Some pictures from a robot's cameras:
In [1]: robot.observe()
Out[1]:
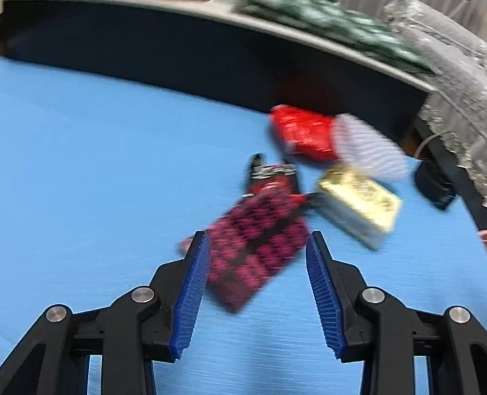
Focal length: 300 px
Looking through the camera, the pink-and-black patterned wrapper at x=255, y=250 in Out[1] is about 18.6 cm away.
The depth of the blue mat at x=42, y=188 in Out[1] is 19.0 cm.
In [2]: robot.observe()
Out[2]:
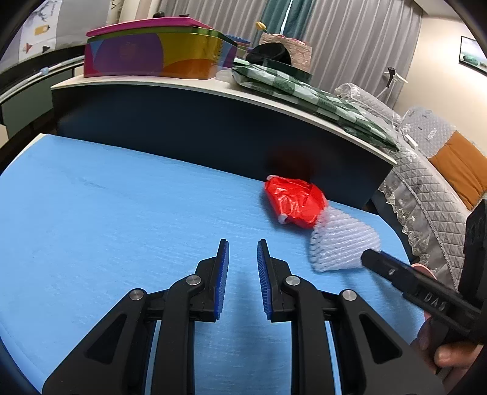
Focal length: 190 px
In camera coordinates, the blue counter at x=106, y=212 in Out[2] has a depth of 14.8 cm.
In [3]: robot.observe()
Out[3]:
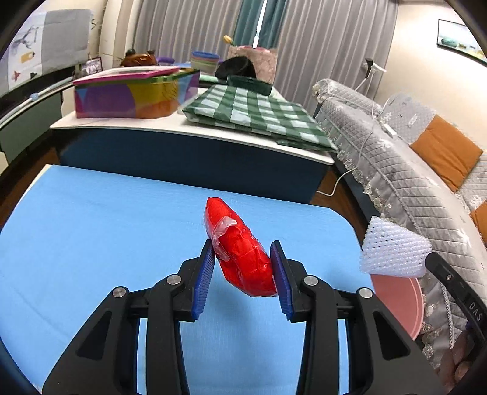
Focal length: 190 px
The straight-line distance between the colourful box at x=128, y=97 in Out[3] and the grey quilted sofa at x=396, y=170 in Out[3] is 92.2 cm.
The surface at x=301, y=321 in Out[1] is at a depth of 17.5 cm.
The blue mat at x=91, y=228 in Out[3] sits 20.8 cm from the camera.
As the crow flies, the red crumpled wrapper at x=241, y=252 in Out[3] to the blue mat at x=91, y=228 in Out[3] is 24.9 cm.
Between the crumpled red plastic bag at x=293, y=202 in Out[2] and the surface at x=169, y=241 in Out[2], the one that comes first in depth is the surface at x=169, y=241 in Out[2].
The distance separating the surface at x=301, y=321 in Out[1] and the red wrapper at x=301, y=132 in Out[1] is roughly 17.4 cm.
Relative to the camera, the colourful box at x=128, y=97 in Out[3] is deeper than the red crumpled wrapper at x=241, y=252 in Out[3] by 14.1 cm.
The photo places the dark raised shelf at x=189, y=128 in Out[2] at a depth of 20.5 cm.
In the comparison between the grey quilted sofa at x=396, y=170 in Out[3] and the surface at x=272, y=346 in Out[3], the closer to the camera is the surface at x=272, y=346 in Out[3].
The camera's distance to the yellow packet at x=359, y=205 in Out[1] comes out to 22.4 cm.
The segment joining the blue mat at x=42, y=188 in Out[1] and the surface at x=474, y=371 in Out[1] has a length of 25.6 cm.
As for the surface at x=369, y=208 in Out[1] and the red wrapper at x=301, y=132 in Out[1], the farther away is the red wrapper at x=301, y=132 in Out[1].
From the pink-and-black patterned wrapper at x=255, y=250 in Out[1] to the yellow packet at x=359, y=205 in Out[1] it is 9.6 cm.
